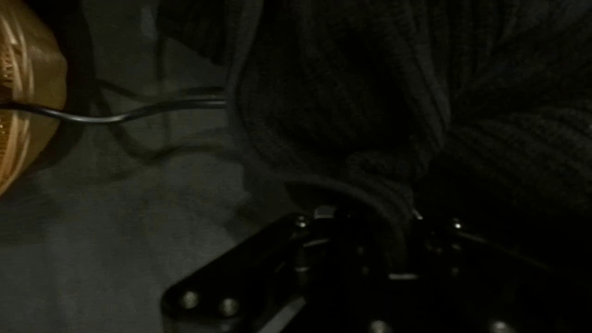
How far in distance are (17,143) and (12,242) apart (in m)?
0.144

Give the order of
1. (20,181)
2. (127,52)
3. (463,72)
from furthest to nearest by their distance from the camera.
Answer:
(20,181) → (127,52) → (463,72)

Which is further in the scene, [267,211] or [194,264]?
[194,264]

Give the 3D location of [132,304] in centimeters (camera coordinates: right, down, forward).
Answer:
(-11.8, 10.0, 24.5)

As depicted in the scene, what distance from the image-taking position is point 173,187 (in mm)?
217

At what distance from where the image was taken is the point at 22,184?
0.258 metres

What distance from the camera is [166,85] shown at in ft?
0.673

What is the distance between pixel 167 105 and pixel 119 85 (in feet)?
0.124

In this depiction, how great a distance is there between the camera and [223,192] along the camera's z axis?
20.6 centimetres

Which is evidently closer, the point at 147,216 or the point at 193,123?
the point at 193,123

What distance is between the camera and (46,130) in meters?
0.212

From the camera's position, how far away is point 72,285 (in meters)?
0.262

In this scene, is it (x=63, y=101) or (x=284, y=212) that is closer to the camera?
(x=284, y=212)

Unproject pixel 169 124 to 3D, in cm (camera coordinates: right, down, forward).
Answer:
(-7.8, -2.6, 20.9)

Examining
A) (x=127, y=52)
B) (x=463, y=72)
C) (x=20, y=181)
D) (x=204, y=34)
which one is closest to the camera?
(x=463, y=72)

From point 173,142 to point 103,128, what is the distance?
0.179 feet

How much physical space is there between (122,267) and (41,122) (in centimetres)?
11.0

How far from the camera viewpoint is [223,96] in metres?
0.195

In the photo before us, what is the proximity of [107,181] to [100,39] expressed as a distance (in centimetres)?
9.2

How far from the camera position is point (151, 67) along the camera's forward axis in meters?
0.206

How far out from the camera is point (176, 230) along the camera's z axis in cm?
22.1

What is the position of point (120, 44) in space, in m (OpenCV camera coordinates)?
(-0.109, -0.076, 0.210)

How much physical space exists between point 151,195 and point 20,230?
0.135 m
